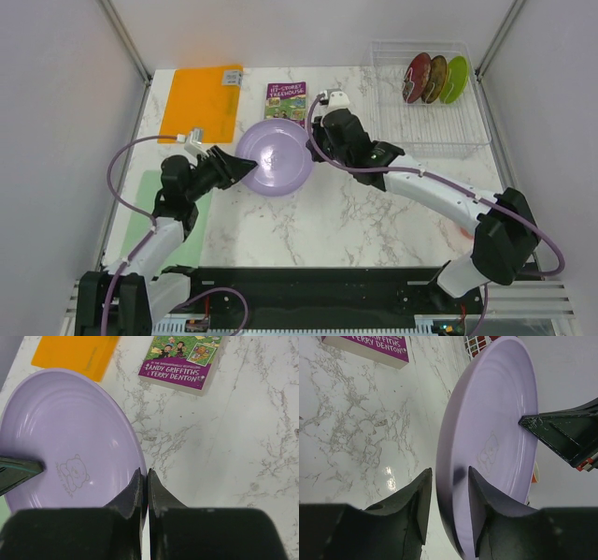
Q1. How far does the plate at pixel x=495, y=419 lie from the point of view of this shot?
a. 19.4 centimetres
b. 107.7 centimetres
c. 60.8 centimetres
d. 34.3 centimetres
A1. a

Q2. closer to camera: point x=455, y=529 or point x=504, y=357?
a. point x=455, y=529
b. point x=504, y=357
A2. a

Q3. If you stretched a string from the plate at pixel x=495, y=419 straight to point x=504, y=357, how long would it be?
a. 21.8 centimetres
b. 41.6 centimetres
c. 6.0 centimetres
d. 11.4 centimetres
A3. c

Q4. What's the range from the camera to point x=571, y=349?
a. 70.0 centimetres
b. 40.8 centimetres
A4. a

Q5. How far is point x=520, y=389 from point x=493, y=534?
a. 81.5 centimetres
b. 166.9 centimetres
c. 19.5 centimetres
d. 39.8 centimetres
A5. c

